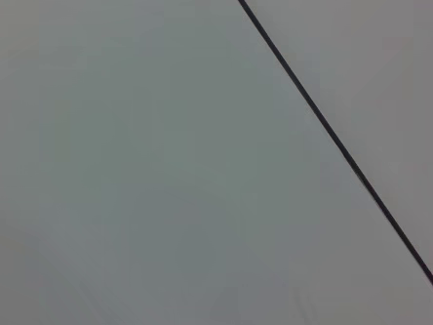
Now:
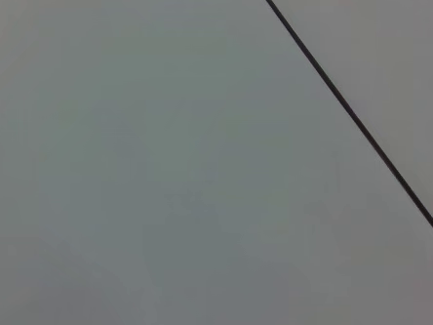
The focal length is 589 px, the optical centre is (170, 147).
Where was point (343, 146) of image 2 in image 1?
[260, 72]
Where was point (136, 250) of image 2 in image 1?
[59, 177]
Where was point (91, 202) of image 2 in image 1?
[13, 130]
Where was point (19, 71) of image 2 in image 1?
out of view
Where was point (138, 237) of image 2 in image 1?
[62, 164]
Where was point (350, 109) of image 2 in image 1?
[267, 36]
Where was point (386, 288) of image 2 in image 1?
[295, 205]
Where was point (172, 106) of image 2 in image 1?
[94, 33]
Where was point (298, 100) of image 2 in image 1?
[218, 26]
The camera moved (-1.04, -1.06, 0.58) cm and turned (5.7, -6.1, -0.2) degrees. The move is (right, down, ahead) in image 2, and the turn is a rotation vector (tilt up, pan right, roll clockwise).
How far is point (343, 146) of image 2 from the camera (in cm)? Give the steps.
Same point in image 1: (260, 72)
Lens distortion: small
Without the rotation = (260, 72) rotated by (-5.7, 6.1, 0.2) degrees = (325, 130)
Disparity in x = 325 - 343 = -18 px
Pixels from centre = 325 - 170 = 155 px
Depth = (focal length × move right - pixels from centre × move ahead) / disparity = (589 × (-1.04) - 155 × 0.58) / (-18) = (-612.56 - 89.9) / (-18) = -702.46 / (-18) = 39.0 cm
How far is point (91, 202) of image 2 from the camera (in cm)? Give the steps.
Same point in image 1: (13, 130)
Lens distortion: small
Without the rotation = (13, 130) rotated by (-5.7, 6.1, 0.2) degrees = (78, 188)
Disparity in y = 188 - 202 = -14 px
Pixels from centre = 188 - 147 = 41 px
Depth = (focal length × move down - pixels from centre × move ahead) / disparity = (589 × (-1.06) - 41 × 0.58) / (-14) = (-624.34 - 23.78) / (-14) = -648.12 / (-14) = 46.3 cm
